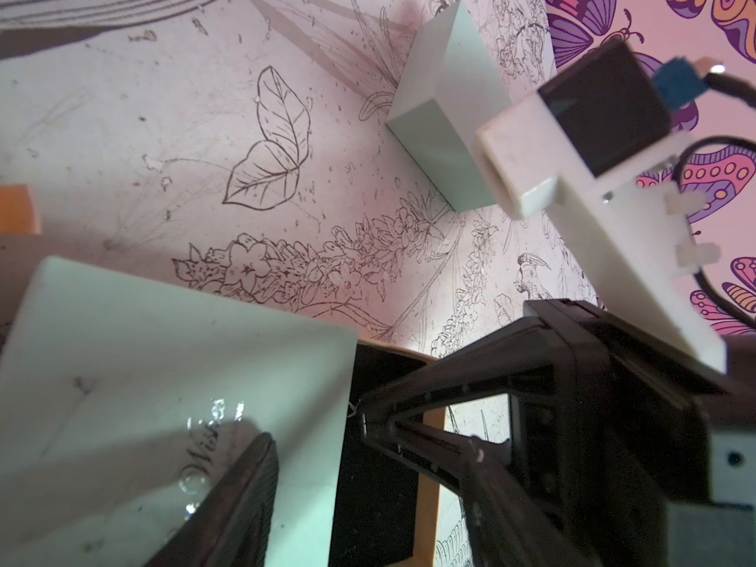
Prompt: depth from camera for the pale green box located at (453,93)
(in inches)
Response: About 8 inches.

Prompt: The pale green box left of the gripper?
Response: No.

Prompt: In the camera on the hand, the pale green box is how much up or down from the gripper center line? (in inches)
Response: Up 3 inches.

